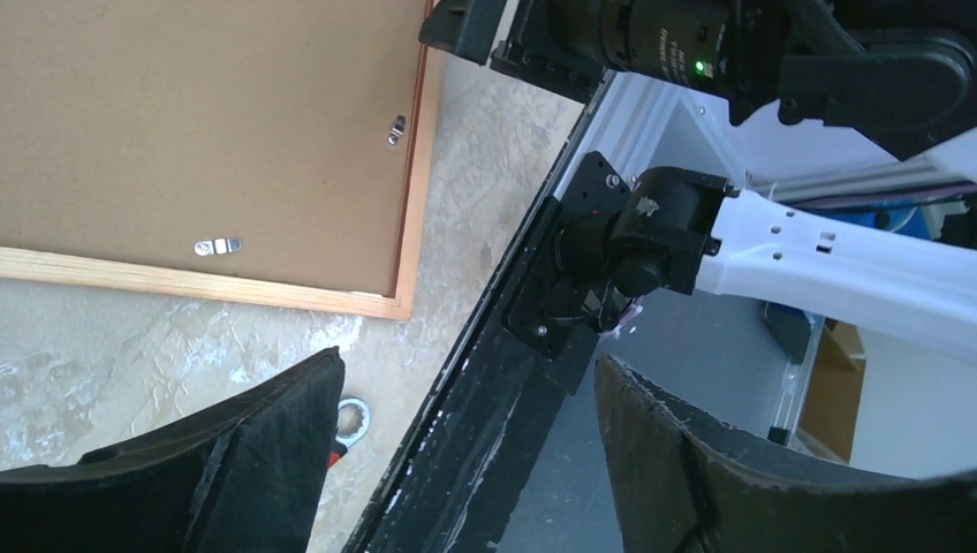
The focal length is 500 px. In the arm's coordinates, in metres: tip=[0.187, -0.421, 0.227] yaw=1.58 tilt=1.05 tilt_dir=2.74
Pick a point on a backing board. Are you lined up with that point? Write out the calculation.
Backing board: pixel (198, 114)
Spot straight below the gripper: (293, 338)
Error right in the picture ≈ -0.061 m
Error up in the picture ≈ 0.130 m
Picture right, in the arm's axes = (cos(yaw), sin(yaw)) = (cos(1.58), sin(1.58)) = (-0.009, 1.000)
Picture up, in the arm's axes = (-sin(yaw), cos(yaw)) = (-1.000, -0.009)
Move = error right · picture right + error up · picture up = -0.061 · (-0.009, 1.000) + 0.130 · (-1.000, -0.009) = (-0.129, -0.062) m
New position = tip + move = (0.187, -0.421) + (-0.129, -0.062) = (0.058, -0.483) m
Distance to move = √((-0.129)² + (-0.062)²) = 0.143 m
Lined up (within 0.02 m)? 0.143 ≥ 0.02, so no
